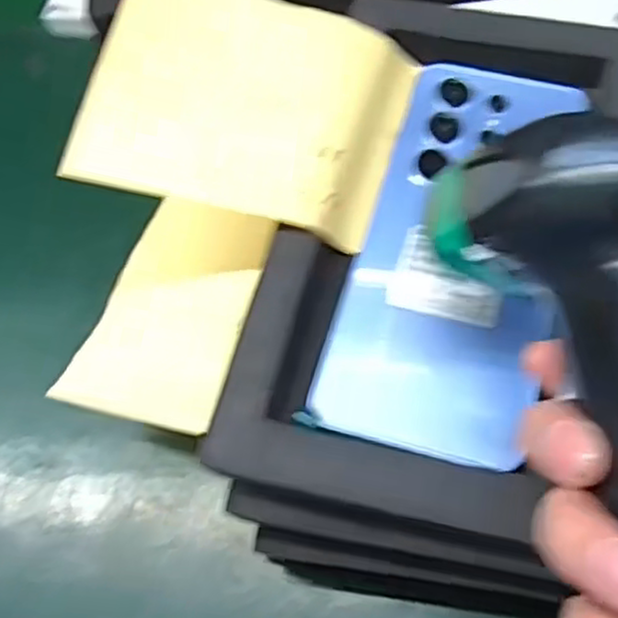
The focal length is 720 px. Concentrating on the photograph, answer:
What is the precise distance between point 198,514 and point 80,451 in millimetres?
72

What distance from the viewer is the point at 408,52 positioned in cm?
31.9

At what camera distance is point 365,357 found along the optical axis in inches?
10.57

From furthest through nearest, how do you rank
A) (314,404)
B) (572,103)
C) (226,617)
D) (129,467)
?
(129,467) > (226,617) > (572,103) > (314,404)

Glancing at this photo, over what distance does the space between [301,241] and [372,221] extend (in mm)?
32

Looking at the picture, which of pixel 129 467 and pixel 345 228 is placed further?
pixel 129 467

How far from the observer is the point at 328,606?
35.6cm

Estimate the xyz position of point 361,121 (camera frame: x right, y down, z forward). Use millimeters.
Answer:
(22, -79, 298)

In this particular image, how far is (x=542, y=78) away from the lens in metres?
0.312

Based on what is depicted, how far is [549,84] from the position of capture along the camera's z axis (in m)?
0.307

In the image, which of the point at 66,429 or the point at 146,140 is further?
the point at 66,429

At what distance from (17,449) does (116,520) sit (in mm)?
68

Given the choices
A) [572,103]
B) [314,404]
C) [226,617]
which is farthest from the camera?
[226,617]

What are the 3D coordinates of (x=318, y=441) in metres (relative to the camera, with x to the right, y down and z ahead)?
(0.004, 0.045, 0.260)

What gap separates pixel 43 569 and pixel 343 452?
0.607ft

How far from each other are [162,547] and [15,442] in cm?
9.9

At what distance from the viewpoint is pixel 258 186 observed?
0.275 meters

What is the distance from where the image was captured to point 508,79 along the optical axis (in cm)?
30.8

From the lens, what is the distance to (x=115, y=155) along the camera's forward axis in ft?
0.868

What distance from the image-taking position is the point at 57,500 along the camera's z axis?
1.263 feet

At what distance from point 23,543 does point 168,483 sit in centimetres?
7.0

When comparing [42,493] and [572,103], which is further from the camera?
[42,493]

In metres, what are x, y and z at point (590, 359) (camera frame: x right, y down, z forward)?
(0.072, 0.013, 0.180)
